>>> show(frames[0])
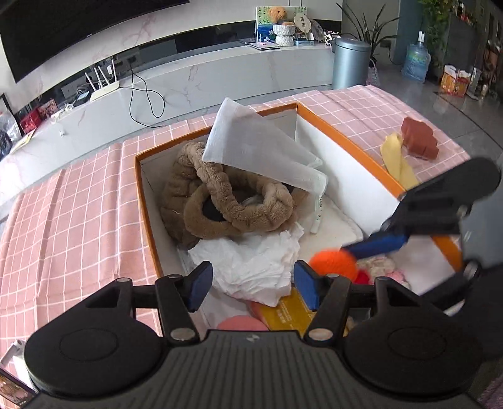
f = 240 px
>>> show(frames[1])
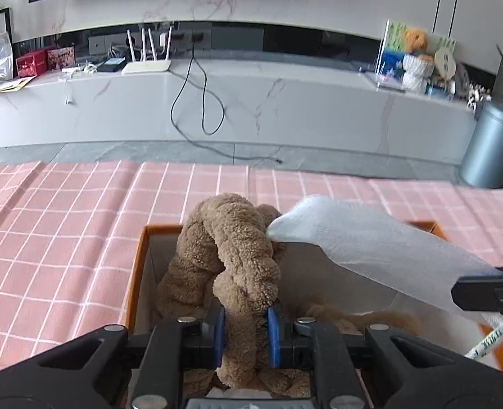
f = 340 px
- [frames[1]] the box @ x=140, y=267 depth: 0.18 meters
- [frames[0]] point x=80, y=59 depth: 0.94 meters
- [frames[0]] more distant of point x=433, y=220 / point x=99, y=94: Point x=99, y=94
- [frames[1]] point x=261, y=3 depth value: 1.27 meters
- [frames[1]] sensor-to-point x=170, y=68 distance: 1.26 meters
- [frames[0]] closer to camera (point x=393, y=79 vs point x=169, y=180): Point x=169, y=180
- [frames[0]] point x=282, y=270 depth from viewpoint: 0.21 meters
